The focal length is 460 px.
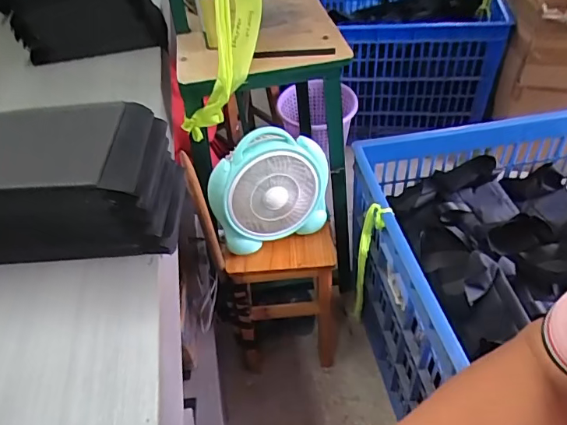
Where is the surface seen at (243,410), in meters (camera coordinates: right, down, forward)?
(-0.101, 0.497, 1.147)

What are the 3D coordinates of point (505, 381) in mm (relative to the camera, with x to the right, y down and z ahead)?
(164, 126, 358)

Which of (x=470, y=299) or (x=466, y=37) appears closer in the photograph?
(x=470, y=299)

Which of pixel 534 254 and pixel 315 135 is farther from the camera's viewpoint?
pixel 315 135

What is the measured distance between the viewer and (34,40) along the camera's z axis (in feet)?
3.042

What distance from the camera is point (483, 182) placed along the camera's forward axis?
109.3 cm

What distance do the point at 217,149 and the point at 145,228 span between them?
112.2cm

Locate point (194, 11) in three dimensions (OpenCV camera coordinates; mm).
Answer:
(-201, -454, 1022)

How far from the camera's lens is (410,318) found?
3.046 feet

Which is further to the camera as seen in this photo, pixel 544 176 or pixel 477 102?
pixel 477 102

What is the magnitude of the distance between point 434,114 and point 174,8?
41.89 inches

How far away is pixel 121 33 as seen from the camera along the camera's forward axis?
937 mm

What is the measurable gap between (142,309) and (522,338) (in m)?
0.370

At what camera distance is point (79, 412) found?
1.374 ft

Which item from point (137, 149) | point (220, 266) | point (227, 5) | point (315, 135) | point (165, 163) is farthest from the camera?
point (315, 135)

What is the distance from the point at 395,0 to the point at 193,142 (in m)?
1.405

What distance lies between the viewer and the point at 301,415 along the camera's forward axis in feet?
3.768

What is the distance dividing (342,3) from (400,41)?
2.205 feet

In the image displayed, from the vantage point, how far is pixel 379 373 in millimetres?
1199

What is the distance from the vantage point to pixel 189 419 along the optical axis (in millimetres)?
916

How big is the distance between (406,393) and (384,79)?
3.443ft

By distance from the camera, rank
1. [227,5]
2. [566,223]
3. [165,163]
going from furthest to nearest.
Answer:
[566,223]
[227,5]
[165,163]

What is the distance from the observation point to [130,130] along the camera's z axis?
533 millimetres
